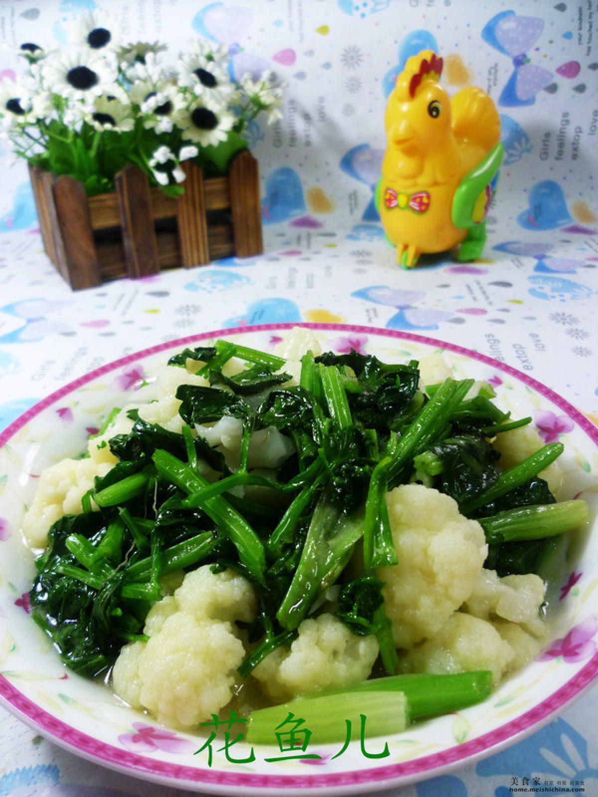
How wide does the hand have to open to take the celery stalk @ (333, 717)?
About 1.4 centimetres across.

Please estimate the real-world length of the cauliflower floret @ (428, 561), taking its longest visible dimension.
It's about 4.8 centimetres long.

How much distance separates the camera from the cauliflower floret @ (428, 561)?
The camera is 32.1 centimetres from the cauliflower floret @ (428, 561).

